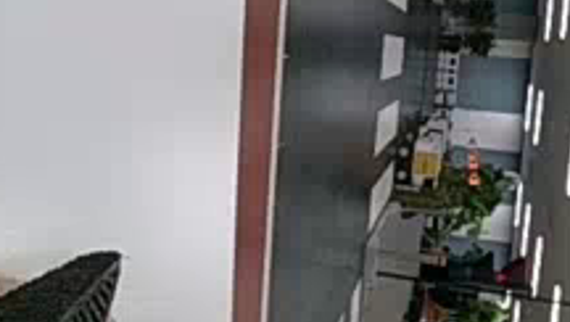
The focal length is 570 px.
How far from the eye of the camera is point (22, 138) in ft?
1.197

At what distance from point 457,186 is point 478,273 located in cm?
215.7

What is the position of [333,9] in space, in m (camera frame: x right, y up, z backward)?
(0.372, 1.150, -4.228)

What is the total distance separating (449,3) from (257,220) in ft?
34.187

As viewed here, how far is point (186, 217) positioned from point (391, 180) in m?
8.250

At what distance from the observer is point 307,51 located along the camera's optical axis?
3653 mm

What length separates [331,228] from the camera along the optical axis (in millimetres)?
4987

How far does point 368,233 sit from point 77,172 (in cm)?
679.4

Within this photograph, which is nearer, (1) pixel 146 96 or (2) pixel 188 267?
(1) pixel 146 96

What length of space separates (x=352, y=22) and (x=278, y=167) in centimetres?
205.1

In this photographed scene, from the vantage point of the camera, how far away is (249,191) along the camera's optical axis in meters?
2.996

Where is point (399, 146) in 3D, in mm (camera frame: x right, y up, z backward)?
(1863, 238, -9117)

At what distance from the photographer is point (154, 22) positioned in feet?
1.520

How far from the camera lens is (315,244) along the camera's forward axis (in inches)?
176.87

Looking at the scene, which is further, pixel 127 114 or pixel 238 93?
pixel 238 93

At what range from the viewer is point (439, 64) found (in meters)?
11.850

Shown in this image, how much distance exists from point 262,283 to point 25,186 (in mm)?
3075

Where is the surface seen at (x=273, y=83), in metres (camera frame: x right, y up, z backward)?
(-0.058, 0.425, -3.104)

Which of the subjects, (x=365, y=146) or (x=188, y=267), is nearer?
(x=188, y=267)

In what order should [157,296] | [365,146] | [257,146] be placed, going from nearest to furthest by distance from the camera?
[157,296], [257,146], [365,146]

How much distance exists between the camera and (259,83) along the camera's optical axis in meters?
2.933

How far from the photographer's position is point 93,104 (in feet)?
1.372

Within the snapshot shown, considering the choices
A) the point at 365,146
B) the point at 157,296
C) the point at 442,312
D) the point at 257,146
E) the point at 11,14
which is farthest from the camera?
the point at 442,312
